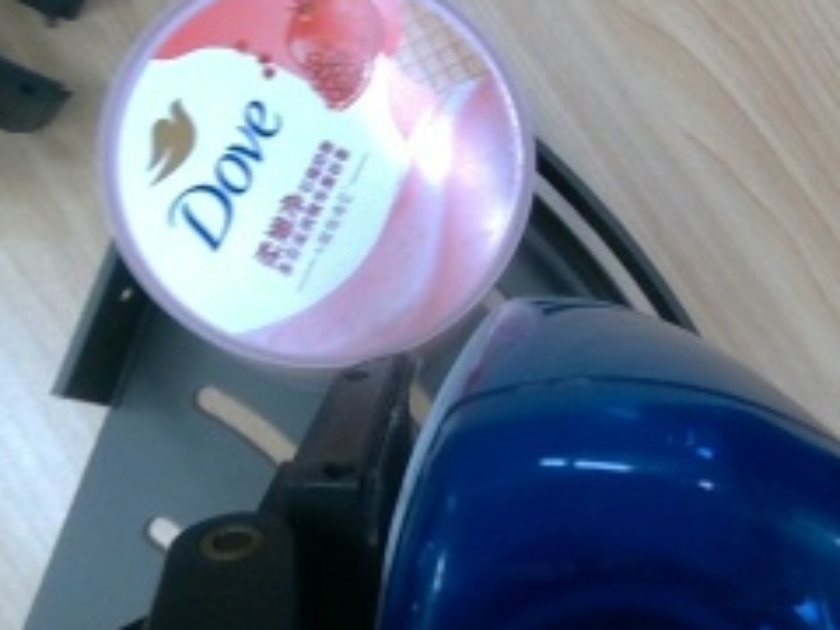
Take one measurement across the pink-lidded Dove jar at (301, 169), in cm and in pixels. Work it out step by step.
True size ≈ 9.5 cm
Endpoints: (103, 169), (533, 169)
Size in pixels = 533 - 103 = 430 px
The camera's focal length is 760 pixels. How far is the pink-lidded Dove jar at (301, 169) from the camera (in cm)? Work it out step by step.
Distance from the camera = focal length * true size / size in pixels = 760 * 9.5 / 430 = 16.8 cm
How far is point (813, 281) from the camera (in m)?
0.25
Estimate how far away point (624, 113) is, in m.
0.25
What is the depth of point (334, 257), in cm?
16.7
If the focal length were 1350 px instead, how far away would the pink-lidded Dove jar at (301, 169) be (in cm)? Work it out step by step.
Distance from the camera = focal length * true size / size in pixels = 1350 * 9.5 / 430 = 29.8 cm
